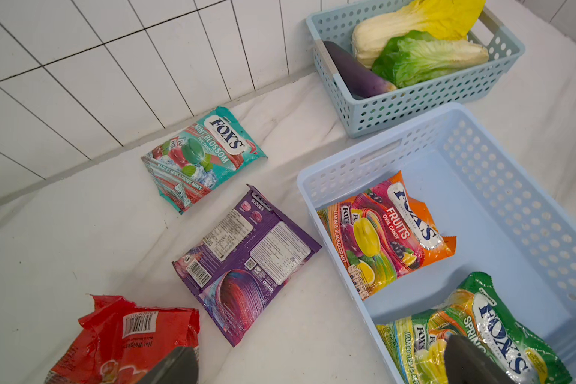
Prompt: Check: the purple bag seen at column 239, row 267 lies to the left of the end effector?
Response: yes

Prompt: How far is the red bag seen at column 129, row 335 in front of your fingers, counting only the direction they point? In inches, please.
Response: roughly 4.9 inches

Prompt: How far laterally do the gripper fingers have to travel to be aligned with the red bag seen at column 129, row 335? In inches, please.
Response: left: 7.5 inches

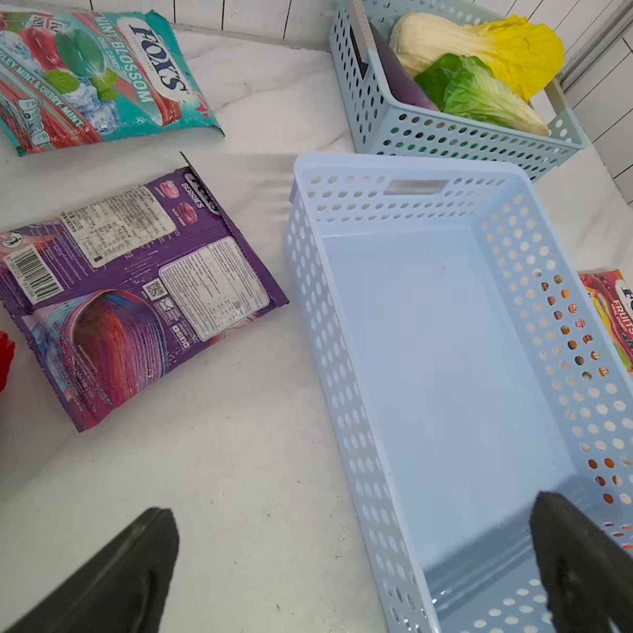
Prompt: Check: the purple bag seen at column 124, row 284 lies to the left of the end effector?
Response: yes

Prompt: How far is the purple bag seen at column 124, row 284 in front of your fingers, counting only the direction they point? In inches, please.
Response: roughly 6.1 inches

